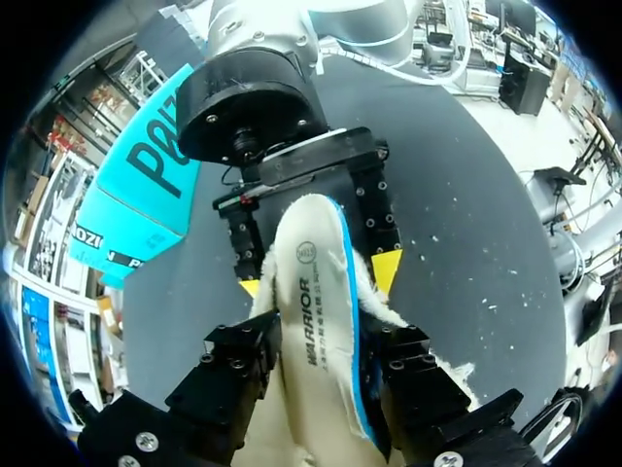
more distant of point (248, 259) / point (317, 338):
Point (248, 259)
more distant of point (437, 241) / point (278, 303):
Point (437, 241)
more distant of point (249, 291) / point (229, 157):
Point (249, 291)
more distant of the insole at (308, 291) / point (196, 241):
Point (196, 241)
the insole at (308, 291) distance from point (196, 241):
0.19 metres
